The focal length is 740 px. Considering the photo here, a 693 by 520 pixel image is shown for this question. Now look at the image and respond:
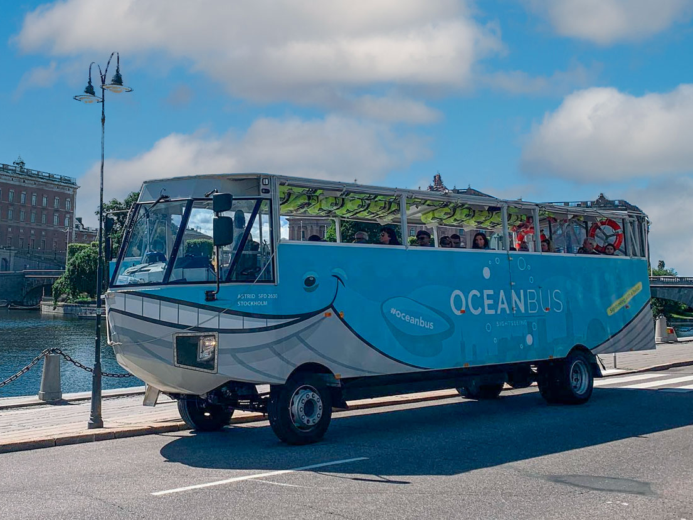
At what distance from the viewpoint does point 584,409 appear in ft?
47.0

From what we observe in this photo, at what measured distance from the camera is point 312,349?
433 inches

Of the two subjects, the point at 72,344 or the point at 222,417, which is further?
the point at 72,344

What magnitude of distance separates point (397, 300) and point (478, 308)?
79.9 inches

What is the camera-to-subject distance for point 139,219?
1096 centimetres

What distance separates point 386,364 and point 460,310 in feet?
6.59

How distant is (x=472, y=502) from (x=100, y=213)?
29.5ft

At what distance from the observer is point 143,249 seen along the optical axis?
1082cm

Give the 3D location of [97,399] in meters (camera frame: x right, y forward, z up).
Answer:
(-4.09, 12.17, -2.29)

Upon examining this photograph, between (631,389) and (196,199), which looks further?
(631,389)

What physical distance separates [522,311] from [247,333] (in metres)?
6.19

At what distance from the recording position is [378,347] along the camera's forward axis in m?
11.9

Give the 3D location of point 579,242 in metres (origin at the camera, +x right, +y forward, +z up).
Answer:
(5.01, 16.08, 0.38)

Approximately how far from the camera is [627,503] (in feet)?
24.0

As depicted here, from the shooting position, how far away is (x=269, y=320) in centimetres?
1058

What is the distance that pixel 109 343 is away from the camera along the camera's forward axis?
1080 centimetres

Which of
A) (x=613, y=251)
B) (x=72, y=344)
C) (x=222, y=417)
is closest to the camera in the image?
(x=222, y=417)

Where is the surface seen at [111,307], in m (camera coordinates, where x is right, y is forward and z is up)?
(-3.32, 10.44, -0.66)

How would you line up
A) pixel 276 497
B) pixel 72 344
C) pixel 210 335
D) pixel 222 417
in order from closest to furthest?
1. pixel 276 497
2. pixel 210 335
3. pixel 222 417
4. pixel 72 344

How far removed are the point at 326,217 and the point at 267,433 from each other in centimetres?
386

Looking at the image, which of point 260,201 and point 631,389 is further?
point 631,389

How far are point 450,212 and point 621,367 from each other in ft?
39.2

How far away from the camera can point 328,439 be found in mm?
11263
